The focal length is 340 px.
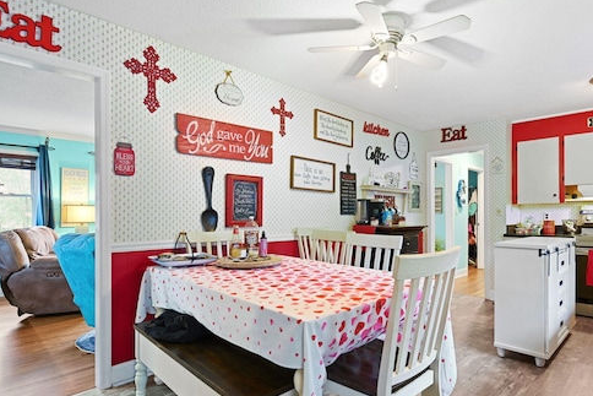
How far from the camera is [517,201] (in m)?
4.31

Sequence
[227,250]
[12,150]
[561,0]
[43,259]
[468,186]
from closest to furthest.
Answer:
1. [561,0]
2. [227,250]
3. [43,259]
4. [12,150]
5. [468,186]

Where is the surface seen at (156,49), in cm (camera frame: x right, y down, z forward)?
(-102, -109, 272)

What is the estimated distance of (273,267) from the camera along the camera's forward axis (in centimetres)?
222

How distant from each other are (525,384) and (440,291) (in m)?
1.52

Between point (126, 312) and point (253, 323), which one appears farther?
point (126, 312)

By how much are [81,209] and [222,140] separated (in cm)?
407

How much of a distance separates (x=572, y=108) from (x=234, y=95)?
3.90 m

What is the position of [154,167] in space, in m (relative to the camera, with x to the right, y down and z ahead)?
(-1.03, -0.22, 2.67)

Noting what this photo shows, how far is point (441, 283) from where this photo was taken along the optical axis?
1.33 m

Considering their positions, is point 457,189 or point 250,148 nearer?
point 250,148

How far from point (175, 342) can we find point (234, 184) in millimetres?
1502

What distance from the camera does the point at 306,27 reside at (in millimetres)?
2435

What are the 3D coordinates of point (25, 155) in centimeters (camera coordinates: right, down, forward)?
(-403, -62, 563)

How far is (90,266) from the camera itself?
9.19ft

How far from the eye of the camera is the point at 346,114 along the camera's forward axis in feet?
13.6

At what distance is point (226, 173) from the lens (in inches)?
120

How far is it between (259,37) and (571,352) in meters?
3.51

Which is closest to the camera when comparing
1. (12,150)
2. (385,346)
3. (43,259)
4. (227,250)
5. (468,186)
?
(385,346)

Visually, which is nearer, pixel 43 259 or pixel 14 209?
pixel 43 259

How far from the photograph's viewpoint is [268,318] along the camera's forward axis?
1270 mm

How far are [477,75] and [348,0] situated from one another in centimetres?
167

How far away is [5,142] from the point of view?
18.0 ft
